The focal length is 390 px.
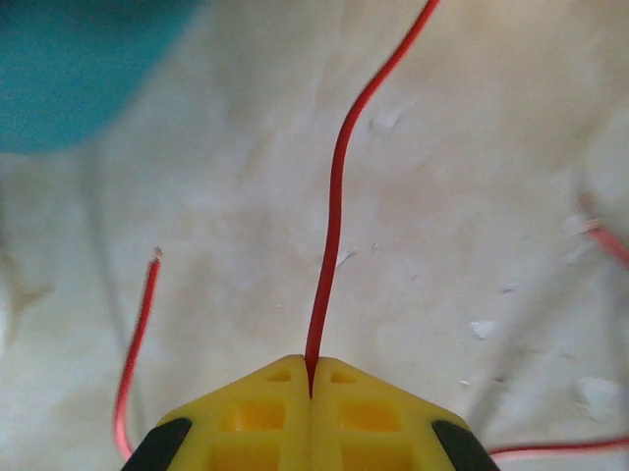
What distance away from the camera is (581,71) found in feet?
0.43

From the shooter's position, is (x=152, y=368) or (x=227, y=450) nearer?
(x=227, y=450)

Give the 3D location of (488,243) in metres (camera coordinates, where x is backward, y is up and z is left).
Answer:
(-0.131, -0.002, -0.061)

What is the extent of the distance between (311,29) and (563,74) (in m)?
0.09

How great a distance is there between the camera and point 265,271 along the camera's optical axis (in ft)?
0.45

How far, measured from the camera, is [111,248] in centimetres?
14.1

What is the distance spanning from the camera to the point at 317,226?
135 mm

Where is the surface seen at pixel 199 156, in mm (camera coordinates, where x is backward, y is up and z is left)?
(-140, 30, 39)

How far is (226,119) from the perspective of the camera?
0.457ft

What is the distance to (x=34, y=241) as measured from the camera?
0.472ft

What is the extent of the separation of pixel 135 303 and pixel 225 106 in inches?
3.10

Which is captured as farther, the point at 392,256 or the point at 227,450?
the point at 392,256

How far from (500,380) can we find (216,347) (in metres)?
0.10

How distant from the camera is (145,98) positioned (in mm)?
141

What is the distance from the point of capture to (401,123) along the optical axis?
5.28 inches
